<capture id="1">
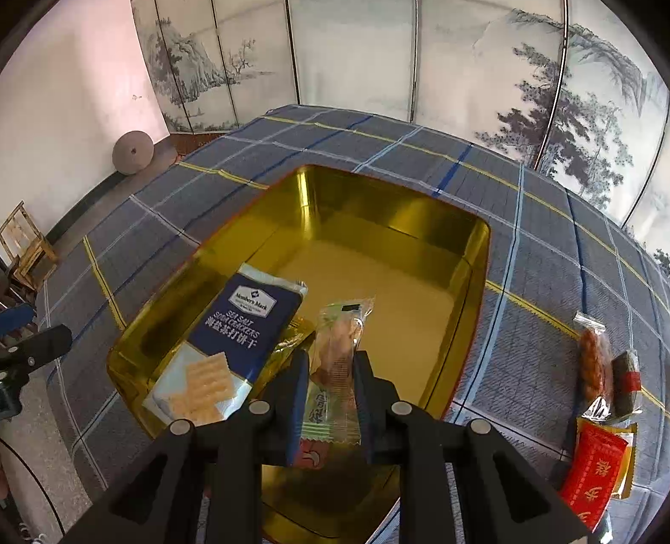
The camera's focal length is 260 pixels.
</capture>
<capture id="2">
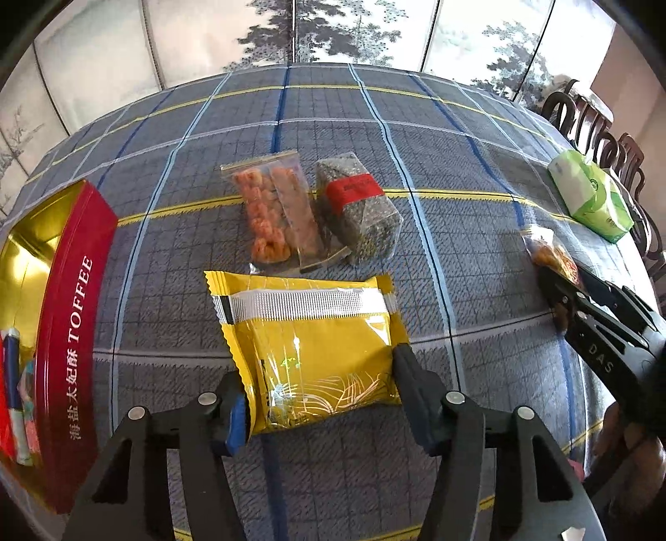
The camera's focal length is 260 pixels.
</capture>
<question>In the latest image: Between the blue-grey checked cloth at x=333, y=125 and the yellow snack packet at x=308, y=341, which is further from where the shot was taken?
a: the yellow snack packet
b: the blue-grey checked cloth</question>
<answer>b</answer>
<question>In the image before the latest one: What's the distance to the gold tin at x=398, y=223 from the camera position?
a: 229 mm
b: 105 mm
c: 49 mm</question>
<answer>a</answer>
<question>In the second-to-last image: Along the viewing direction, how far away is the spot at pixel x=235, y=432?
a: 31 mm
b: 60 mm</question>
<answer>b</answer>
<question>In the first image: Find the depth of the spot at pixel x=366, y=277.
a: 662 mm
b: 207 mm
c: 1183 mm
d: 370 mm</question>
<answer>b</answer>
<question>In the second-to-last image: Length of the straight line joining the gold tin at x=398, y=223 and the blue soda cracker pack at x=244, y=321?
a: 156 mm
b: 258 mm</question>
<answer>a</answer>
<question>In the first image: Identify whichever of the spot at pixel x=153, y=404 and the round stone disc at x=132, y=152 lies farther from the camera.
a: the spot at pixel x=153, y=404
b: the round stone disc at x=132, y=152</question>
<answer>b</answer>
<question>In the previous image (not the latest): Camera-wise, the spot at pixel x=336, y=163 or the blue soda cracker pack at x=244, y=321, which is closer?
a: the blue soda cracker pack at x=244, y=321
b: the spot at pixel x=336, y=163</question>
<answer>a</answer>
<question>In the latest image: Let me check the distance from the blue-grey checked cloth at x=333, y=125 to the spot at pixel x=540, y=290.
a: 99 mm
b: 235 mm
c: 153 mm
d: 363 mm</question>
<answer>b</answer>
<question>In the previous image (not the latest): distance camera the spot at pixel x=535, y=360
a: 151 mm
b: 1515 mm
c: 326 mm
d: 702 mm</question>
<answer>a</answer>
